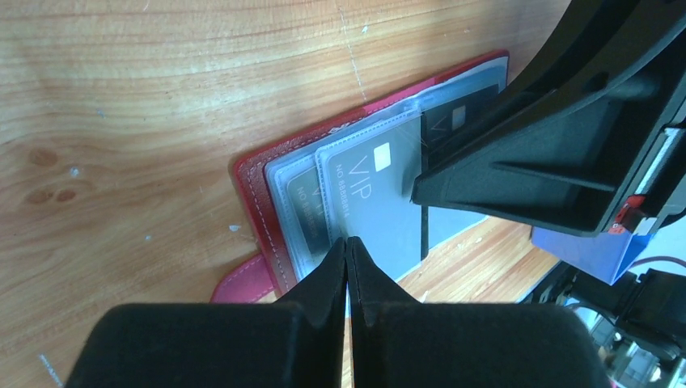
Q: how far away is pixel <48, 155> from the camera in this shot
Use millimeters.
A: 88 mm
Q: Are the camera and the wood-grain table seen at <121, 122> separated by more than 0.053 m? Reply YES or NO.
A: YES
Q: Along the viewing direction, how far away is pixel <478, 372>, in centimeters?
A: 3.0 cm
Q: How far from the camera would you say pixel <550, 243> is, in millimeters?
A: 315 mm
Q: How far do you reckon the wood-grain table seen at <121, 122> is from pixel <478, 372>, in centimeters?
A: 10.4 cm
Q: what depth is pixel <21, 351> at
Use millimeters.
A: 101 mm
